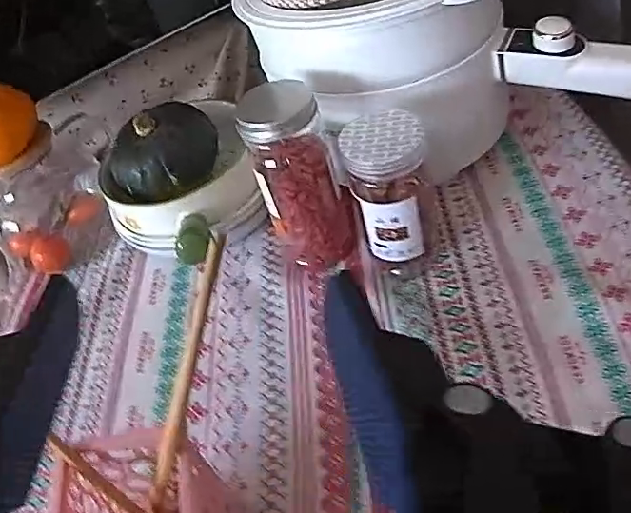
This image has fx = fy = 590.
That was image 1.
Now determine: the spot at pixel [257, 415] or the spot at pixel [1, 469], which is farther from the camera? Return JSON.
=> {"estimate": "spot at pixel [257, 415]"}
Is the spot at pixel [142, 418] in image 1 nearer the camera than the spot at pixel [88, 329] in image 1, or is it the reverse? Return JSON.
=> {"estimate": "spot at pixel [142, 418] in image 1"}
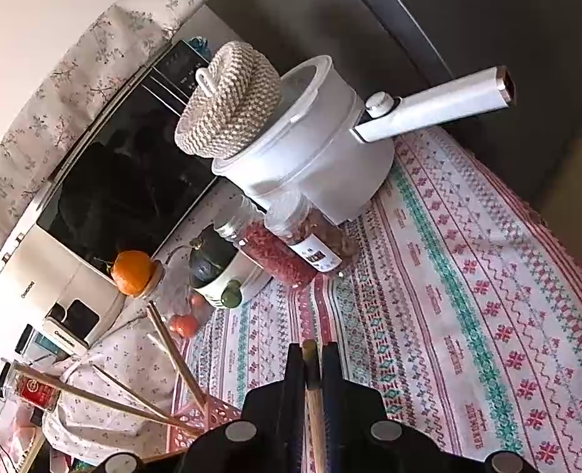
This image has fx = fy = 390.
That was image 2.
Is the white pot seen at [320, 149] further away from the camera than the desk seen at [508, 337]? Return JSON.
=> {"estimate": true}
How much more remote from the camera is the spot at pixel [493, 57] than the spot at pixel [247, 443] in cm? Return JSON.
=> {"estimate_cm": 43.7}
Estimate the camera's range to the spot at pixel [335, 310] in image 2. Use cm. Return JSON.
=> {"estimate_cm": 45.8}
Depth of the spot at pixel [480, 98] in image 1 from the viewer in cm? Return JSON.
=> {"estimate_cm": 45.4}
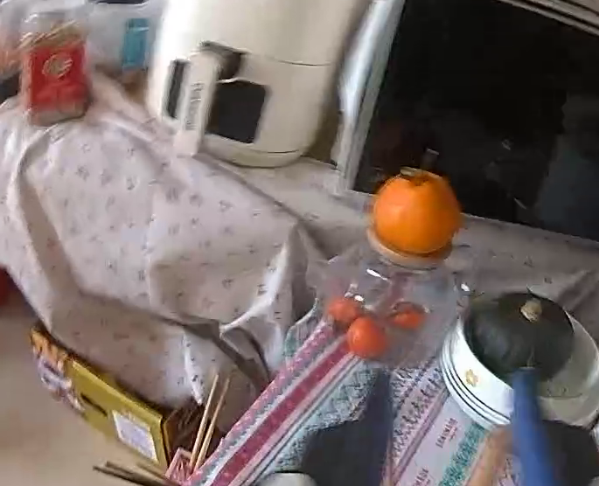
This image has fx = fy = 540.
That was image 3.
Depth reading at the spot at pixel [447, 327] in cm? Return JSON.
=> {"estimate_cm": 57.2}
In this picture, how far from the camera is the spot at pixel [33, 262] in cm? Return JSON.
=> {"estimate_cm": 66.5}
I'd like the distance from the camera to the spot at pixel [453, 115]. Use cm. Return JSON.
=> {"estimate_cm": 52.5}
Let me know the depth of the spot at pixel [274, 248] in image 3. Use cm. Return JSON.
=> {"estimate_cm": 62.4}
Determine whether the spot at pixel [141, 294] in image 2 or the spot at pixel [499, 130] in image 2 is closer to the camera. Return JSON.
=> {"estimate": "spot at pixel [499, 130] in image 2"}
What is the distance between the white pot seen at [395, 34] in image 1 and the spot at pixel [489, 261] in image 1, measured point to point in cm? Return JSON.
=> {"estimate_cm": 18.2}
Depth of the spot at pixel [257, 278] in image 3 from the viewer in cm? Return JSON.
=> {"estimate_cm": 65.4}
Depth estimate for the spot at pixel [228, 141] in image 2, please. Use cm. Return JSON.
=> {"estimate_cm": 46.9}
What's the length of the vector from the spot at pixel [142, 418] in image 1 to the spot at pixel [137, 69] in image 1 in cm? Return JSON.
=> {"estimate_cm": 39.2}
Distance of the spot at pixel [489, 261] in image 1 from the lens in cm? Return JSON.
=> {"estimate_cm": 43.7}
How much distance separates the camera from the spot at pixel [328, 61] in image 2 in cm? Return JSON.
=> {"estimate_cm": 47.9}
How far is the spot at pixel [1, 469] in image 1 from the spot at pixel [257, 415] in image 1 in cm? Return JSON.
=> {"estimate_cm": 33.6}
